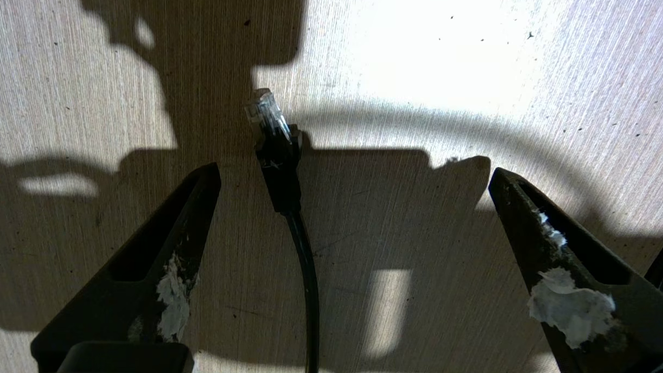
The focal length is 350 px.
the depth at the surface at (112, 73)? I'd say 0.127m.
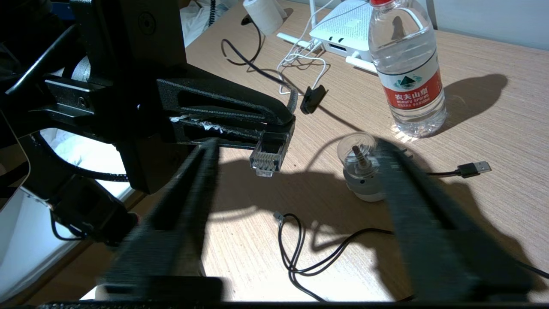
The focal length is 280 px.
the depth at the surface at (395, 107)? I'd say 0.340m.
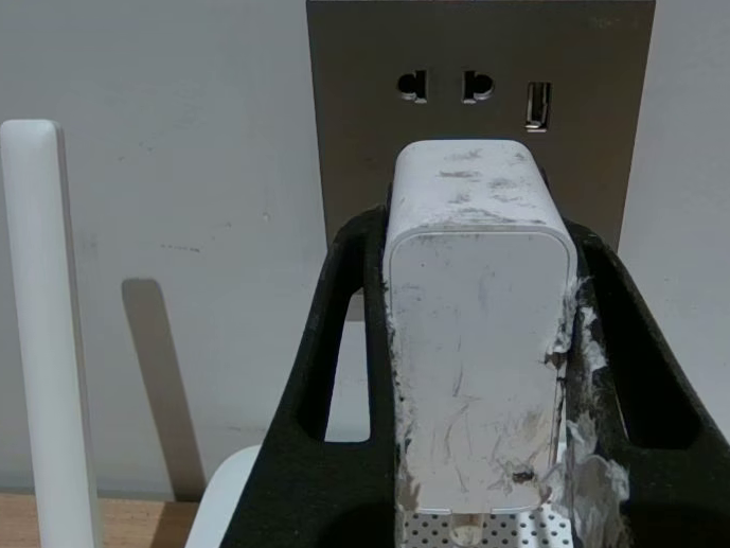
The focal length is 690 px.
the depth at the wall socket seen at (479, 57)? I'd say 0.195m.
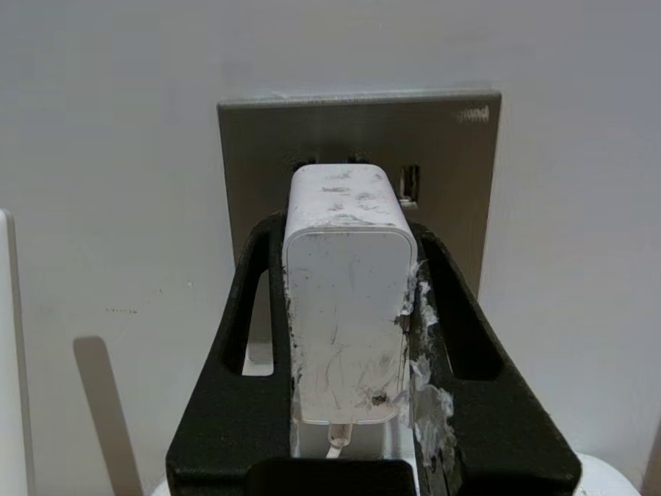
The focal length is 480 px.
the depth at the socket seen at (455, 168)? I'd say 0.167m.
